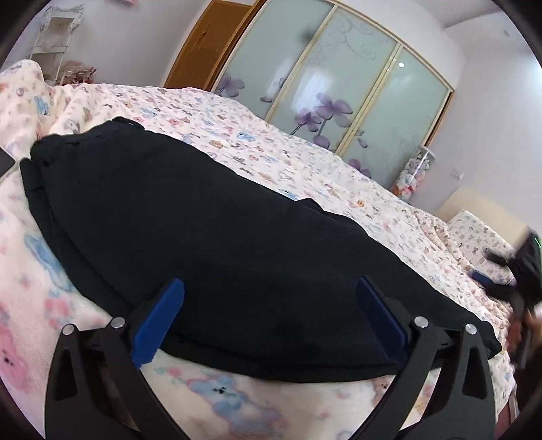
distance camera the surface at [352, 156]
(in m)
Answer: about 2.074 m
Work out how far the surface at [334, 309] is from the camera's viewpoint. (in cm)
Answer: about 14.0 cm
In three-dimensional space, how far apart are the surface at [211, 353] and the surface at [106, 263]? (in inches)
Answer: about 3.0 in
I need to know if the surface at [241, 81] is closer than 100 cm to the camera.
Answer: no
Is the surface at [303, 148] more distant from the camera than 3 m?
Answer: no
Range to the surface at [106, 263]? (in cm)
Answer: about 8.7 cm
